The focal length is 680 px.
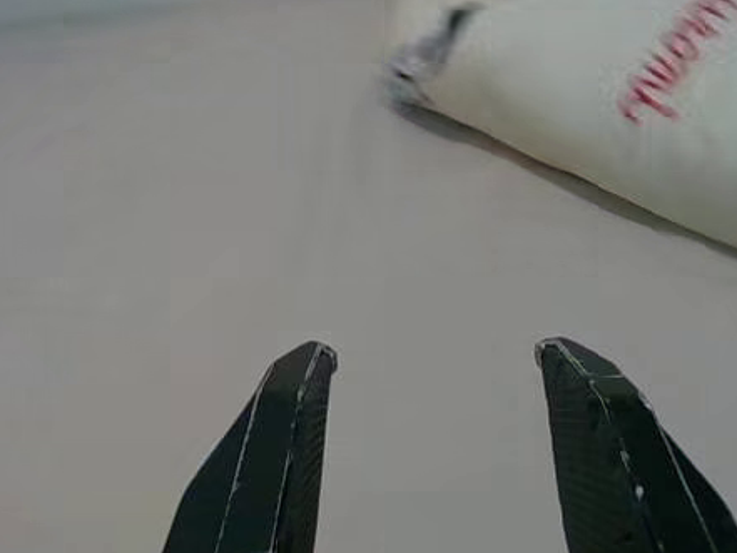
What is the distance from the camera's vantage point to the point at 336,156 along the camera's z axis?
0.607 metres

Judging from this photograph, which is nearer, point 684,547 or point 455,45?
point 684,547

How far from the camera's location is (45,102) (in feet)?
2.781

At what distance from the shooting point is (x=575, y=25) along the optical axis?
0.483 meters

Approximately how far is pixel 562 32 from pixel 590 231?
14.8 cm

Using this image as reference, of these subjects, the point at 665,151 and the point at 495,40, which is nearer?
the point at 665,151

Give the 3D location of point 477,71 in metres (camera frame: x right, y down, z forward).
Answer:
(0.084, -0.158, 0.518)

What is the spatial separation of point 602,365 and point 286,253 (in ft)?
1.404

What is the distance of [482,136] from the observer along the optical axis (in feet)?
1.914

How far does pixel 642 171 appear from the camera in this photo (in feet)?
1.443

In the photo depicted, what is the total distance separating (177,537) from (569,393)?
57 mm

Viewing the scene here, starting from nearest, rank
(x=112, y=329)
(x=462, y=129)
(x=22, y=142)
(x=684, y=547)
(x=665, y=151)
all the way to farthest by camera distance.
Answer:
(x=684, y=547) → (x=665, y=151) → (x=112, y=329) → (x=462, y=129) → (x=22, y=142)

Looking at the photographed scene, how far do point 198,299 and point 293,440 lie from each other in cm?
42.5

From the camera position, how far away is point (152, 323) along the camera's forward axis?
0.482m

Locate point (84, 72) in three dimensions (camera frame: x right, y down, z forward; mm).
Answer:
(-372, -267, 892)

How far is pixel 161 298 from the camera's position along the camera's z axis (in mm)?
502

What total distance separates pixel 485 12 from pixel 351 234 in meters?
0.203

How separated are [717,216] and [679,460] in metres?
0.386

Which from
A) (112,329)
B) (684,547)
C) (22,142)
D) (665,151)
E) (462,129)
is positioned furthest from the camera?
(22,142)

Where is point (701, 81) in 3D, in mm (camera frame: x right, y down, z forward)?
(212, -124, 422)

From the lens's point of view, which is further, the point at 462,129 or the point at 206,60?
the point at 206,60

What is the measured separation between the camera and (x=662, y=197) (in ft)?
1.432

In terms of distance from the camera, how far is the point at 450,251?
0.478 m
